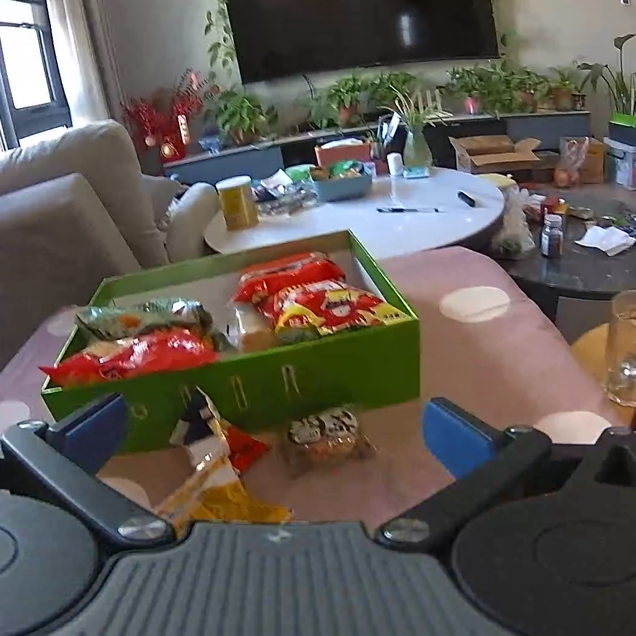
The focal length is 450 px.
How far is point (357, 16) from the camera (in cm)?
214.7
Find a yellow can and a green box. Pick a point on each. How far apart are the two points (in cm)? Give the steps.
Yellow can: at (238, 206), depth ≈ 104.0 cm
Green box: at (369, 368), depth ≈ 29.3 cm
Gap across the image ≈ 29.0 cm
Depth gap = 104.0 - 29.3 = 74.7 cm
Straight-line distance = √(gap across the image² + depth gap²) = √(29.0² + 74.7²) = 80.1 cm
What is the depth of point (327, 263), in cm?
39.0
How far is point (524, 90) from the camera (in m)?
2.123
